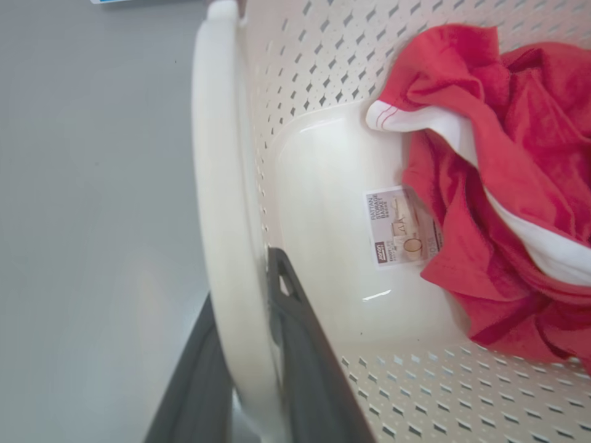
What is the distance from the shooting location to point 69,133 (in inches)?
8.28

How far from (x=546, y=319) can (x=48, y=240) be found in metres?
0.338

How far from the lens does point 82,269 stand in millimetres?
208

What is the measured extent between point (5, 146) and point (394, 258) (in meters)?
0.312

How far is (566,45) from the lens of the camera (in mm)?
189

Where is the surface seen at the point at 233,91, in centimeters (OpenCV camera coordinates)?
(-1.4, -2.9, 6.5)

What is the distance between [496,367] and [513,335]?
0.025 m

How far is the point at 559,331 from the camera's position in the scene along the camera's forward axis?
181 mm

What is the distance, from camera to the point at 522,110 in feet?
0.613

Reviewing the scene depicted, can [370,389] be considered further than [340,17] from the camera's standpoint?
Yes

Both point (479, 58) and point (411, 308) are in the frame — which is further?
point (411, 308)

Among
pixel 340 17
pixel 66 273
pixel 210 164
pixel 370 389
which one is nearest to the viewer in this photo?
pixel 210 164

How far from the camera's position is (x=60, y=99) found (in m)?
0.210

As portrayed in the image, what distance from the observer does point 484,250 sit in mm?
189

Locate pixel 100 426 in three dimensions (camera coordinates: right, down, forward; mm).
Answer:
(-142, 151, 204)

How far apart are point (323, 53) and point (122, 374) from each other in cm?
25.6

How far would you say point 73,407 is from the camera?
0.203 m

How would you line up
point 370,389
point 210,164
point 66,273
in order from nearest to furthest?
point 210,164, point 370,389, point 66,273

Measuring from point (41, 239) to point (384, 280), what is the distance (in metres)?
0.259

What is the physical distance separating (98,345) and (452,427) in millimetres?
227

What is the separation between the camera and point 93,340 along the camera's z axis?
20.7 cm

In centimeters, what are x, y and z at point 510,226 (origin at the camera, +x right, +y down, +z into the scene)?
(11.4, 0.2, 17.2)

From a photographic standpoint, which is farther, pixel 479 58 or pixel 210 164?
pixel 479 58
